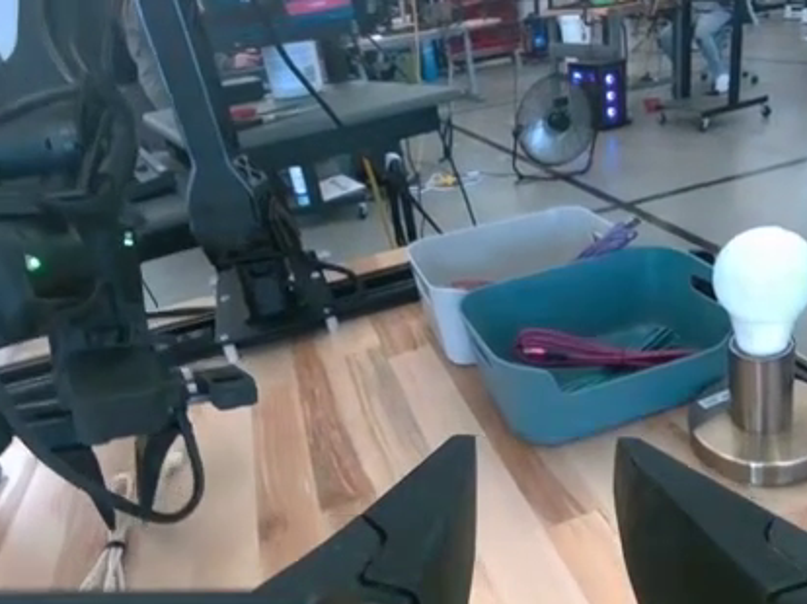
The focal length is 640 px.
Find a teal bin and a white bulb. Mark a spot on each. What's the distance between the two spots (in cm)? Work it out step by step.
Teal bin: pixel (622, 293), depth ≈ 56.8 cm
White bulb: pixel (765, 262), depth ≈ 35.8 cm
Difference in the image plane ≈ 3.6 cm
Depth difference = 56.8 - 35.8 = 21.0 cm
Distance = sqrt(difference in the image plane^2 + depth difference^2) = sqrt(3.6^2 + 21.0^2) = 21.3 cm
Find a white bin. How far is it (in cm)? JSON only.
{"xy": [517, 246], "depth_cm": 67.1}
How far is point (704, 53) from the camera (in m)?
4.67
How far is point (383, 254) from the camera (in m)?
0.81
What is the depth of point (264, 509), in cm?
44.6
